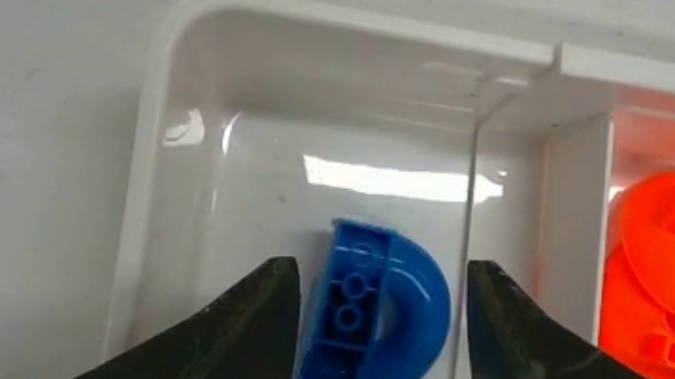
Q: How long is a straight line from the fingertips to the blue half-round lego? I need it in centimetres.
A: 4.1 centimetres
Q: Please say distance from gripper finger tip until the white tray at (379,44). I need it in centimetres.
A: 4.9 centimetres
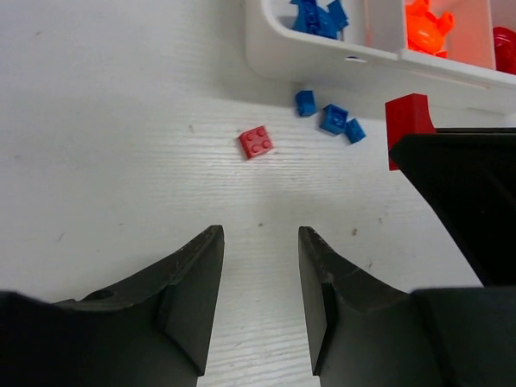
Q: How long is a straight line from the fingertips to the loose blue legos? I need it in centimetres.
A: 11.7 centimetres
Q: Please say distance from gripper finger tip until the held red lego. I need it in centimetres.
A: 7.7 centimetres
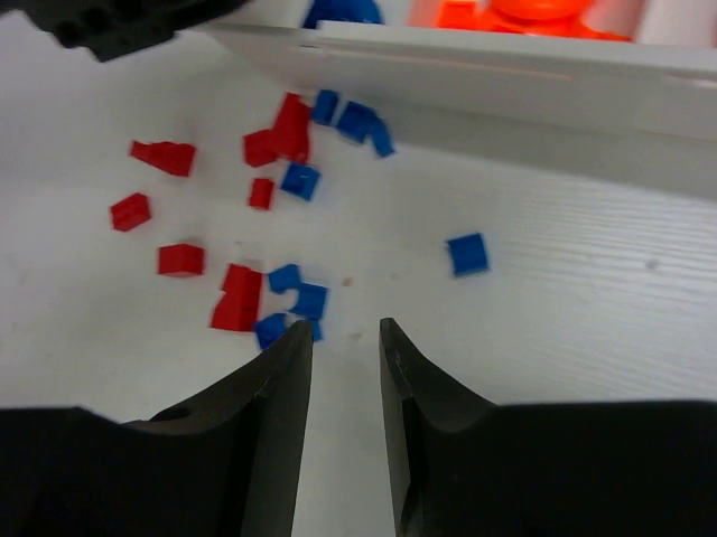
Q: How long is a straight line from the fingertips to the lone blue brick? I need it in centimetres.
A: 7.4 centimetres
